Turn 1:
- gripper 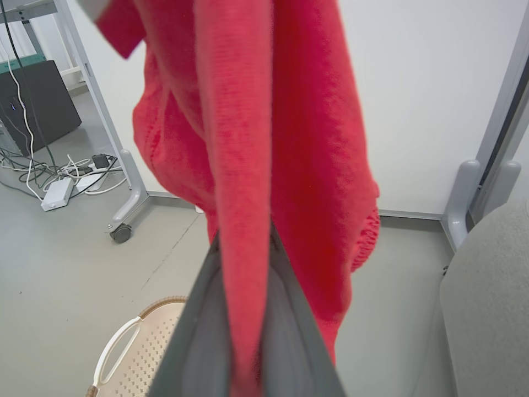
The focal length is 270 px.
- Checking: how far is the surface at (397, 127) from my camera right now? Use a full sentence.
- The surface at (397, 127) has a depth from the camera of 62 centimetres.
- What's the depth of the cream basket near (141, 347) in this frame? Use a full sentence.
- The distance between the lens and the cream basket near (141, 347) is 47 centimetres.
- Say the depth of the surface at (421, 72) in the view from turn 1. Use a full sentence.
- Measured from the camera, the surface at (421, 72) in the view from turn 1 is 54 centimetres away.
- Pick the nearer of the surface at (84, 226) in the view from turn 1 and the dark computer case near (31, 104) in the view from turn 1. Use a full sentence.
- Between the dark computer case near (31, 104) in the view from turn 1 and the surface at (84, 226) in the view from turn 1, the nearer to the camera turns out to be the surface at (84, 226) in the view from turn 1.
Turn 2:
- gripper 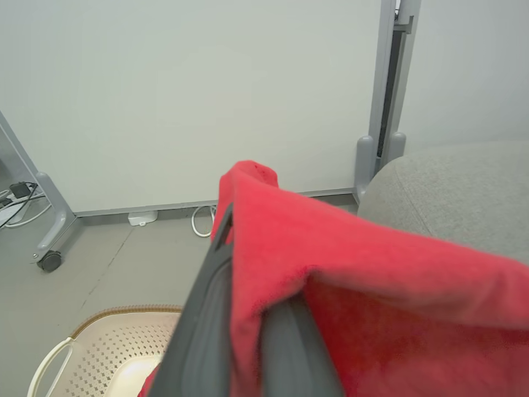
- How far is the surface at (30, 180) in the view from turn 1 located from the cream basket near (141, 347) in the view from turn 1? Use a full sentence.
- Between the surface at (30, 180) in the view from turn 1 and the cream basket near (141, 347) in the view from turn 1, the distance is 130 centimetres.
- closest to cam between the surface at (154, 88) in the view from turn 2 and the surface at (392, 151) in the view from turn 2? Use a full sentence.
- Depth-wise, of the surface at (154, 88) in the view from turn 2 and the surface at (392, 151) in the view from turn 2, the nearer is the surface at (154, 88) in the view from turn 2.
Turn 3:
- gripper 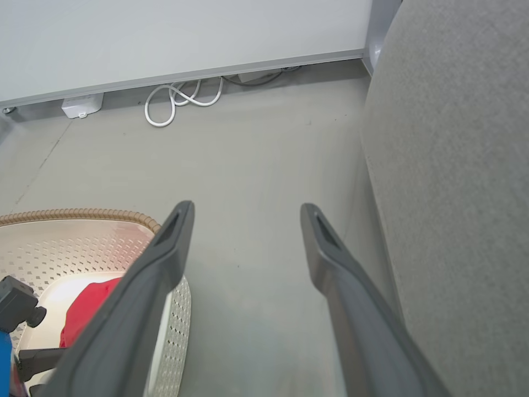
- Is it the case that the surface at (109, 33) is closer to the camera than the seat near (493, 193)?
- Nope.
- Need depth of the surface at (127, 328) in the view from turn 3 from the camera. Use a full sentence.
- The camera's distance to the surface at (127, 328) in the view from turn 3 comes out to 6 centimetres.
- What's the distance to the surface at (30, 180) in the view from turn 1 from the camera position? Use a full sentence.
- In camera coordinates, the surface at (30, 180) in the view from turn 1 has a depth of 126 centimetres.
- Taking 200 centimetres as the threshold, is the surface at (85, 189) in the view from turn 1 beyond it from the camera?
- Nope.
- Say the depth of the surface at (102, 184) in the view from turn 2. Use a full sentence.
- Seen from the camera, the surface at (102, 184) in the view from turn 2 lies at a depth of 80 centimetres.
